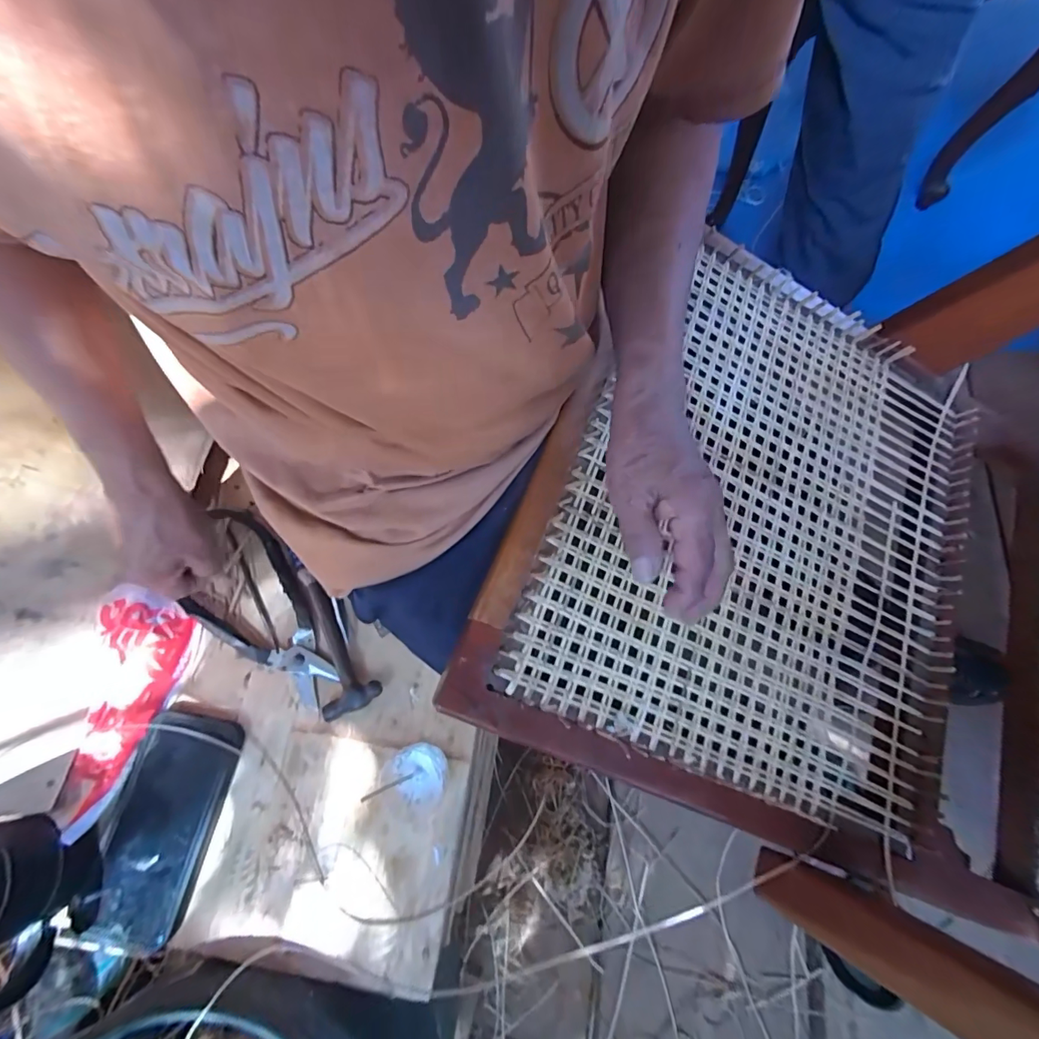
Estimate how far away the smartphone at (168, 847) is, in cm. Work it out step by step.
Edges: (197, 712), (114, 947)
Actual size parallel to the image plane ≈ 20.6 cm
Size in pixels = √((197 - 114)² + (947 - 712)²) = 249 px
Focal length ≈ 460 px
Distance = focal length × actual size / size in pixels = 460 × 20.6 / 249 = 38.1 cm
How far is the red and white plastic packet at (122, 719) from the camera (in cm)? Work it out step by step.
Edges: (175, 602), (64, 842)
Actual size parallel to the image plane ≈ 22.9 cm
Size in pixels = √((175 - 64)² + (842 - 602)²) = 264 px
Distance = focal length × actual size / size in pixels = 460 × 22.9 / 264 = 39.9 cm
